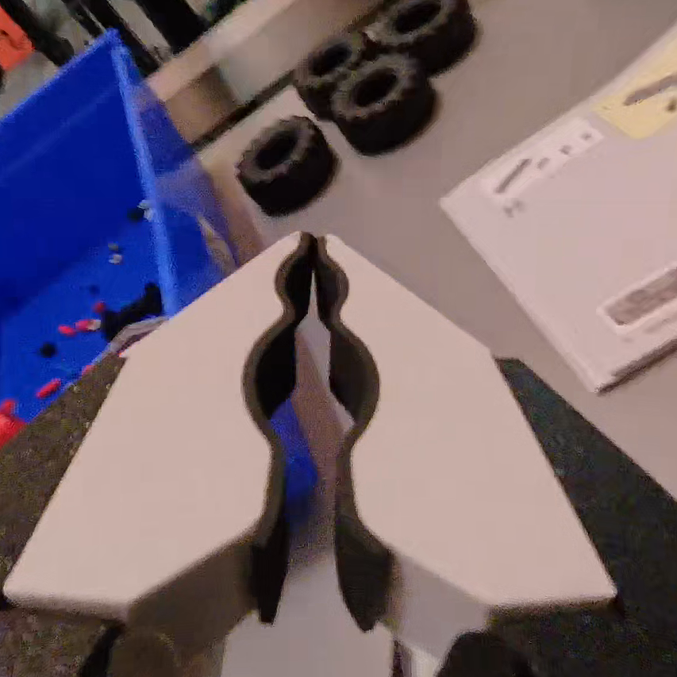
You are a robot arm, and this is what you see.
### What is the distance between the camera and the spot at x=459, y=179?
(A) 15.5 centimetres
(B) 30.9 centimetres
B

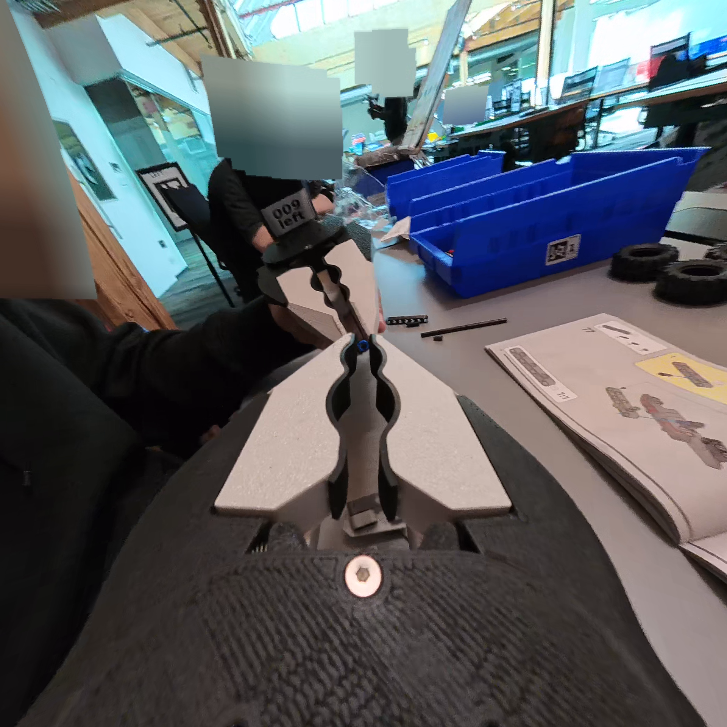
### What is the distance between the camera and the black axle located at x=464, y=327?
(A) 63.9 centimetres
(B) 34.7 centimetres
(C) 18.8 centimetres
B

